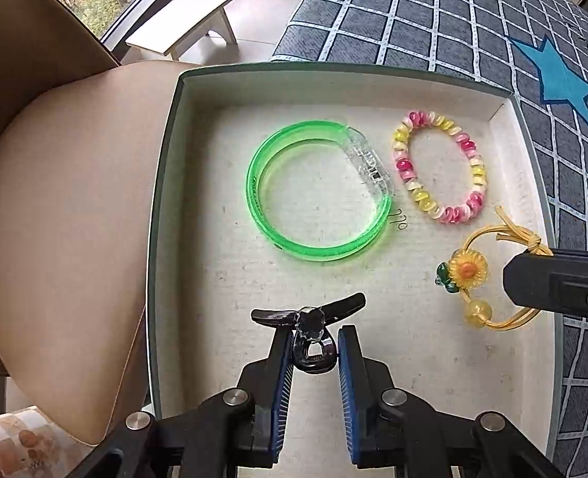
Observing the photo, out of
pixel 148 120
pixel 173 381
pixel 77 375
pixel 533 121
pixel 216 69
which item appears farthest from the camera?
pixel 148 120

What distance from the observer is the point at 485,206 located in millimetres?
173

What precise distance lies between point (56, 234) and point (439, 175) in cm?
39.2

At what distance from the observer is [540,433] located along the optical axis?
0.122m

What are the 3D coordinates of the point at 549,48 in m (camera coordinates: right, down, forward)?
(0.276, -0.219, 0.220)

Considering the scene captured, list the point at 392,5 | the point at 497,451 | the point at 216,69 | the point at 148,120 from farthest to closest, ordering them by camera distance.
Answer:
the point at 148,120 > the point at 392,5 > the point at 216,69 > the point at 497,451

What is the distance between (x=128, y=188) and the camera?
1.022ft

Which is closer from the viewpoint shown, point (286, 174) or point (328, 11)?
point (286, 174)

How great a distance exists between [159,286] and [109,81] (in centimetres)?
38.1

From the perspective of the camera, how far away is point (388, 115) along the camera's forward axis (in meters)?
0.184

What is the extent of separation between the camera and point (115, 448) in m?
0.055

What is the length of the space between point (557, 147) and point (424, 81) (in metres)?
0.140

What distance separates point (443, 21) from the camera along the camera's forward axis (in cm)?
21.7

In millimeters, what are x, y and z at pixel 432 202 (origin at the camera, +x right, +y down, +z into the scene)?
(77, -21, 166)

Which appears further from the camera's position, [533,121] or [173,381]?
[533,121]

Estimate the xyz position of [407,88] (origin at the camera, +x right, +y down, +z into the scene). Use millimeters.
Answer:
(67, -93, 171)

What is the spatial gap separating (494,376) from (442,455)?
13.5cm

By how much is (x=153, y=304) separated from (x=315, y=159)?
0.115 meters

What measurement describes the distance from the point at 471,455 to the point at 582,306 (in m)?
0.056

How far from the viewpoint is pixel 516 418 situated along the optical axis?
0.143 metres

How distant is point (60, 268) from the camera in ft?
0.962

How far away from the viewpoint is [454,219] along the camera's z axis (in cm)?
16.5

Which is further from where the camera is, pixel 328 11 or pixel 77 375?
pixel 77 375
